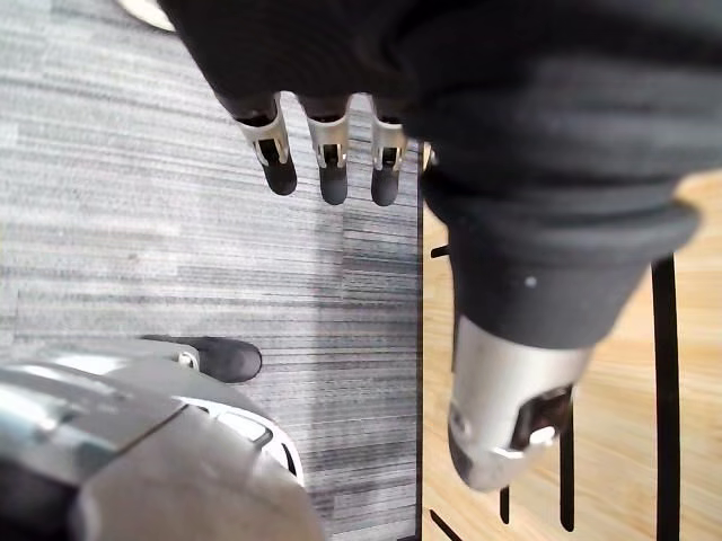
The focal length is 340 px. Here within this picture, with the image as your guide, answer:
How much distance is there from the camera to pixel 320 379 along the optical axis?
68.5cm

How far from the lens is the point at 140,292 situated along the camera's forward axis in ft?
1.880

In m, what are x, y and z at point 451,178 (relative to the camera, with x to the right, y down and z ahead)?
(0.015, -0.019, 0.063)

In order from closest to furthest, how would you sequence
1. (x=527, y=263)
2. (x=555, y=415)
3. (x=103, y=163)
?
(x=527, y=263), (x=555, y=415), (x=103, y=163)

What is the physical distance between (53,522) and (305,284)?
1.832 ft

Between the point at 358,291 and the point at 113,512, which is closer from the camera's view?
the point at 113,512

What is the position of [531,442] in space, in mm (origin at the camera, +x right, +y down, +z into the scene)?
(41, 41, 86)

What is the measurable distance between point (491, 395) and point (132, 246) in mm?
658

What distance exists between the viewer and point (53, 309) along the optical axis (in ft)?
1.741

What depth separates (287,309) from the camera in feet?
2.183

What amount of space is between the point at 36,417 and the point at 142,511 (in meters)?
0.090

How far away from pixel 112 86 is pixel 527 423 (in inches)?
30.82

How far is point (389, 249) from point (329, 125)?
0.611 m

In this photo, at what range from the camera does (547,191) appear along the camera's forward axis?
5.2 cm

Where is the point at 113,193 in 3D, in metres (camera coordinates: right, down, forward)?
(-0.429, -0.146, 0.572)

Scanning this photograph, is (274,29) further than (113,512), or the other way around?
(113,512)

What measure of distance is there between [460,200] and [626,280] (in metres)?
0.031

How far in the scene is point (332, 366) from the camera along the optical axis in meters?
0.695

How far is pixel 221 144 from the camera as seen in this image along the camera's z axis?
63.9 centimetres

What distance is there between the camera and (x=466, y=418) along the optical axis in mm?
97

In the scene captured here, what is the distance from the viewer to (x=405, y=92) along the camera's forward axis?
68 mm

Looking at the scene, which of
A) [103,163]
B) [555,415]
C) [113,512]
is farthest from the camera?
[103,163]

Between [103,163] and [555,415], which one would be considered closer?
[555,415]
